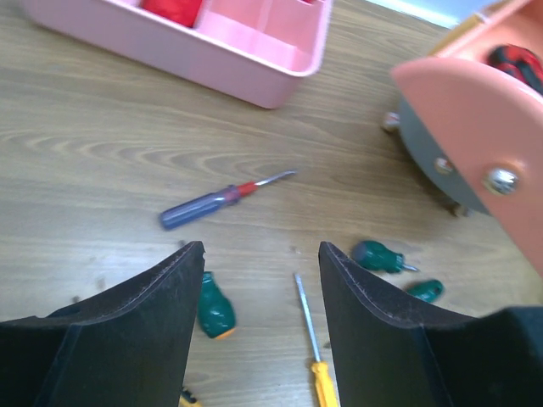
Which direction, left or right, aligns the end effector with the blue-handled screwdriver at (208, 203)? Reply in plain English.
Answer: My answer: left.
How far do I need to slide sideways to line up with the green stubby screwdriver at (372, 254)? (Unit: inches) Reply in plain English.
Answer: Should be 4.5 in to the right.
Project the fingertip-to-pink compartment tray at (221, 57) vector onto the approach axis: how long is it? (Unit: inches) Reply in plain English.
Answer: Approximately 9.2 in.
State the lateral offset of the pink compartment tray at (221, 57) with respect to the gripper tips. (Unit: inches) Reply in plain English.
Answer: Maybe 1.7 in to the left.
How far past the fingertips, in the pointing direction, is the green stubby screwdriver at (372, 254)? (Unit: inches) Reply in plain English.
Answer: Estimated 4.4 in.
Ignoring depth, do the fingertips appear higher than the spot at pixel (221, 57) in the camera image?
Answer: No.
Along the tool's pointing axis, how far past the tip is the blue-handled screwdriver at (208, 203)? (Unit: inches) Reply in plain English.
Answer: Approximately 5.3 in.
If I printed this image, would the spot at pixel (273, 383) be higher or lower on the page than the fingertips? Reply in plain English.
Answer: In the image, the spot at pixel (273, 383) appears lower than the fingertips.
